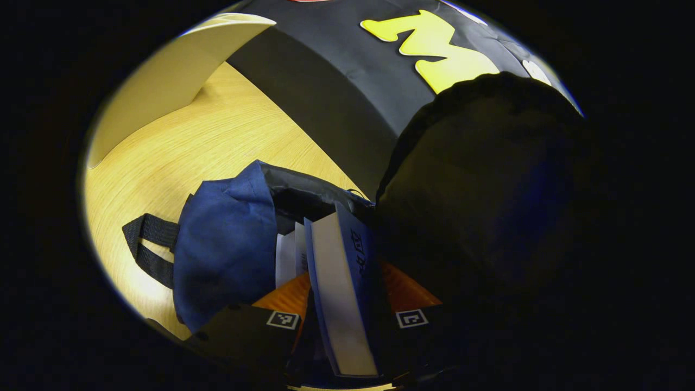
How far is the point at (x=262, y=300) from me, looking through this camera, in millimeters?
Roughly 79 mm from the viewpoint.
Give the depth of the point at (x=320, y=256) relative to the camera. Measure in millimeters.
The point at (x=320, y=256) sits about 118 mm away.
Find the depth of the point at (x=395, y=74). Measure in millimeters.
The point at (x=395, y=74) sits about 282 mm away.
